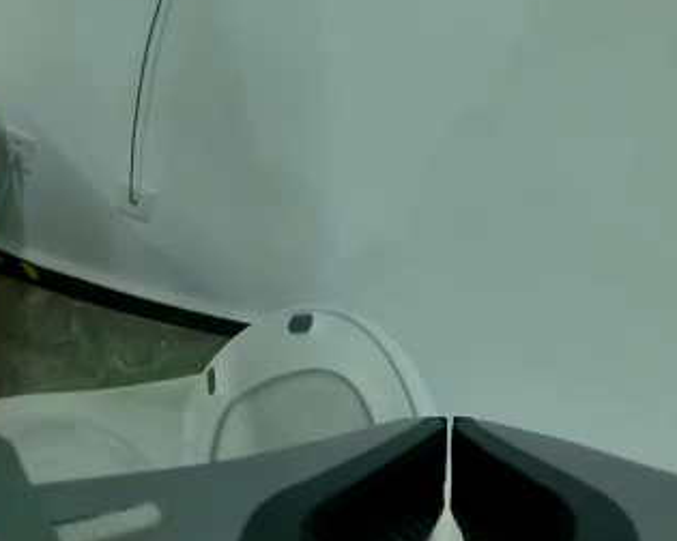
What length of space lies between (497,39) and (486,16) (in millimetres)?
61

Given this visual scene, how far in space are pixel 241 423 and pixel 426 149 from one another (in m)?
0.69

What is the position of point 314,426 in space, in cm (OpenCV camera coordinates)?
(-2.7, 14.3, 29.6)

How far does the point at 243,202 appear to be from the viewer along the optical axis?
822 mm

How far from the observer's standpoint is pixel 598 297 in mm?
312

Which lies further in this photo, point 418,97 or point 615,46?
point 418,97

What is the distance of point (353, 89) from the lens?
25.66 inches

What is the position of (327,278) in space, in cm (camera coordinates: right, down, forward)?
(-3.4, 2.3, 103.0)

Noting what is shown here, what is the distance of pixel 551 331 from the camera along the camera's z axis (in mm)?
363

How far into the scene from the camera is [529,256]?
42.4 cm

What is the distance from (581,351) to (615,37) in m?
0.55

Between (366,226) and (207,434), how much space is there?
642 millimetres

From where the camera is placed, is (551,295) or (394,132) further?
(394,132)

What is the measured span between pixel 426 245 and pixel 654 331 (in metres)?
0.46

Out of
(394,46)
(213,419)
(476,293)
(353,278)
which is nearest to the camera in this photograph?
(213,419)

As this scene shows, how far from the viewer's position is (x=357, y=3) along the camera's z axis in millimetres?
531

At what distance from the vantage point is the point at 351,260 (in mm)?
934

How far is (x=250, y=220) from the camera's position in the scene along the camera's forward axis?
859 mm

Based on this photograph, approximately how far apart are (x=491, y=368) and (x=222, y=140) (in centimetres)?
69.9

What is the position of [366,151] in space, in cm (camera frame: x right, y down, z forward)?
(5.6, -28.3, 75.7)

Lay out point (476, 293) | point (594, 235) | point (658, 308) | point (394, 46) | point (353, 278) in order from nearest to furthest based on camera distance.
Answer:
point (658, 308)
point (594, 235)
point (476, 293)
point (394, 46)
point (353, 278)

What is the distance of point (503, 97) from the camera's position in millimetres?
563

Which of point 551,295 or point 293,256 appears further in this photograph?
point 293,256
